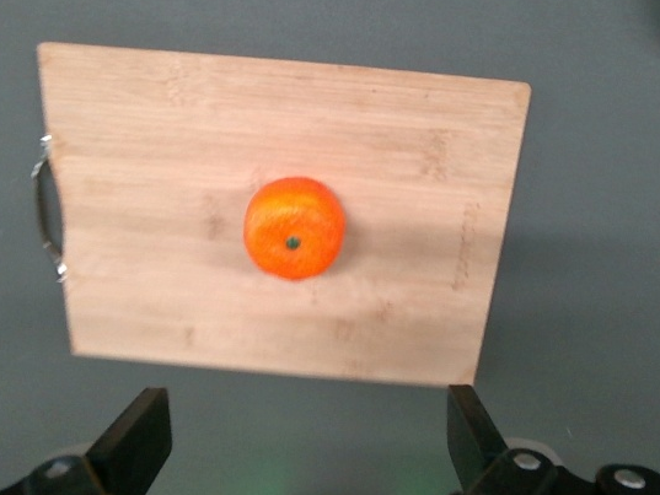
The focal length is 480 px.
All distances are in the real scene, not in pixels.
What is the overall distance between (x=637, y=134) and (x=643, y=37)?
0.213 ft

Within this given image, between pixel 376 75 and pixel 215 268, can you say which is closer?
pixel 376 75

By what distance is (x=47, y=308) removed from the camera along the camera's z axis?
15.48 inches

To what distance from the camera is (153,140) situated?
1.097ft

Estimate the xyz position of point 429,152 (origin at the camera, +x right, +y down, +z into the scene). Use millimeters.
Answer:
(69, -66, 329)

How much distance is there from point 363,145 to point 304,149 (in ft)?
0.135

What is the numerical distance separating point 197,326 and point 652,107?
1.222 ft

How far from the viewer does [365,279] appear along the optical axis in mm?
361

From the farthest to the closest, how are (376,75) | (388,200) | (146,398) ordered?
1. (388,200)
2. (376,75)
3. (146,398)

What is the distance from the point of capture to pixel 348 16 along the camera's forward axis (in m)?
0.314

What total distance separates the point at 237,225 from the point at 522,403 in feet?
0.929

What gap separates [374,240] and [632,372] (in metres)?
0.251

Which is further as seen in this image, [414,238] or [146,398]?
[414,238]

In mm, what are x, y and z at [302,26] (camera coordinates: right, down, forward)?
(-18, -149, 317)

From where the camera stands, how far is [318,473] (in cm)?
43.8

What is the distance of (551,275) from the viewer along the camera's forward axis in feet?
1.207

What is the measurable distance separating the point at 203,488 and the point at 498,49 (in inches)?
17.62

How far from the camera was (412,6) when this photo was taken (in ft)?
1.020

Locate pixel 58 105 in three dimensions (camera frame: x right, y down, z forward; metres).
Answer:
(-0.188, -0.099, 0.329)

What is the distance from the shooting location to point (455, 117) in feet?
1.051

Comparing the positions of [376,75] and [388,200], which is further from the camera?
[388,200]

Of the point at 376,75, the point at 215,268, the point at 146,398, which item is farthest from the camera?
the point at 215,268

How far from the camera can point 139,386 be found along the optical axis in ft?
1.360
